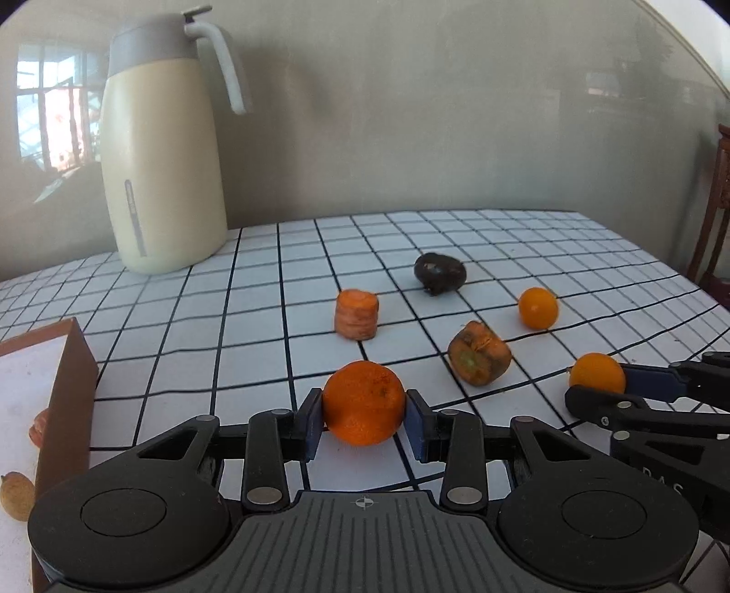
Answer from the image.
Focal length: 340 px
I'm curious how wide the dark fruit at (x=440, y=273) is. around 1.6 inches
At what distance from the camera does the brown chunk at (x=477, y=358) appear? around 7.0 inches
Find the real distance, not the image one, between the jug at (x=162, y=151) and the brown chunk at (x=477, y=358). around 12.4 inches
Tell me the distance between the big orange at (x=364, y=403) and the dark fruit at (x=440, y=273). around 6.2 inches
